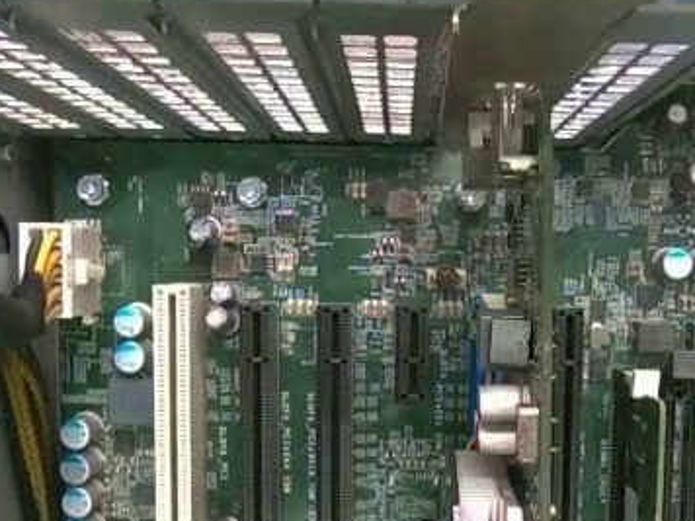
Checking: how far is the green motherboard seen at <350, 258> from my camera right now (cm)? 21 centimetres.
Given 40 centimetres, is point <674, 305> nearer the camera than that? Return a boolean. True
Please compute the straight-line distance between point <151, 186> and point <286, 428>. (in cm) 7 centimetres.
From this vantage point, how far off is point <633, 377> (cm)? 19 centimetres.
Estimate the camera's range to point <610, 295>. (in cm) 21 centimetres.
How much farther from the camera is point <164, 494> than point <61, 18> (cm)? 9 centimetres.
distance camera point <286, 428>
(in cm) 21 centimetres.
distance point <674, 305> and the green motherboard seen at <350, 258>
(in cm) 9 centimetres.
